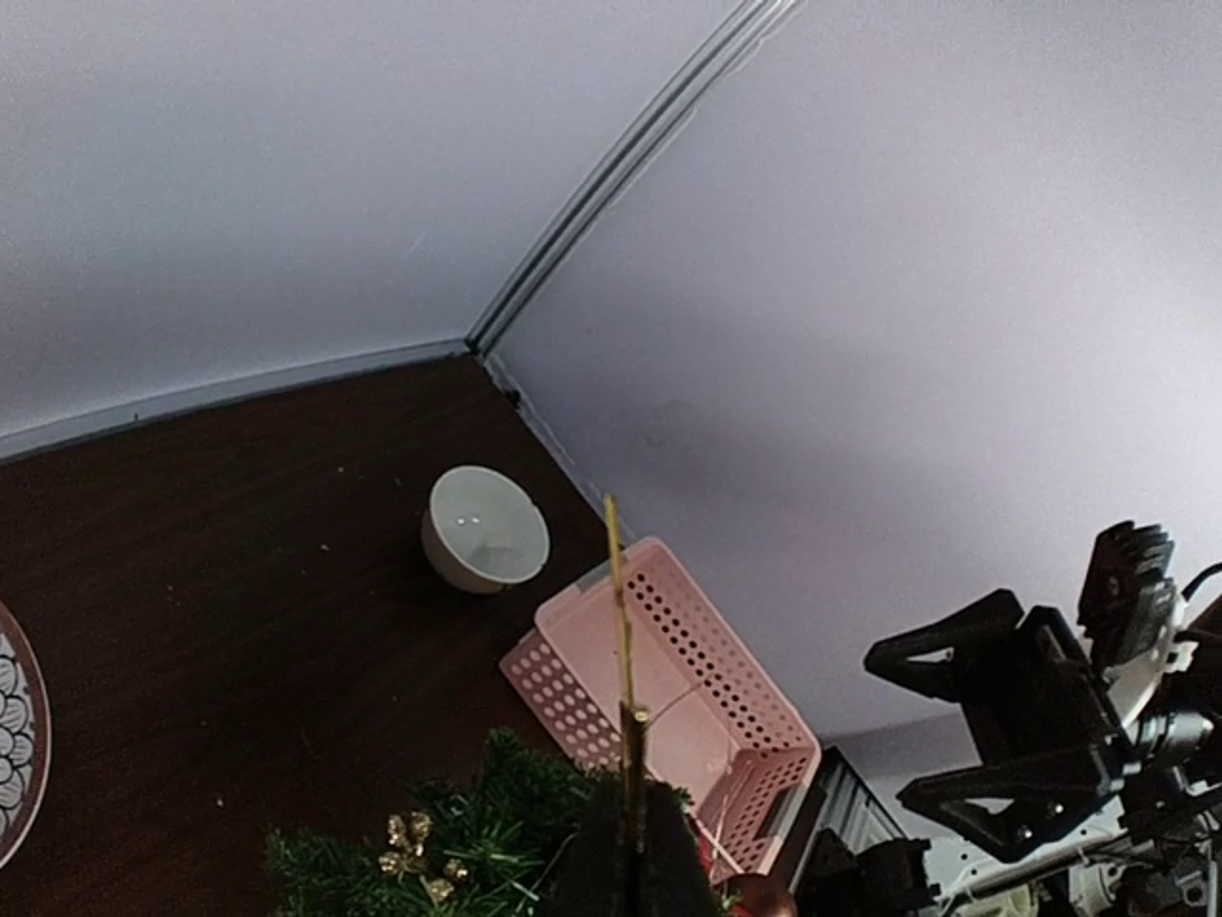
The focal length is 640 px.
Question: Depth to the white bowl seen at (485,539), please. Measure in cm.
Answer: About 58.4 cm from the camera.

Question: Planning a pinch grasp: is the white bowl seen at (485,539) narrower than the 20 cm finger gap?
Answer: Yes

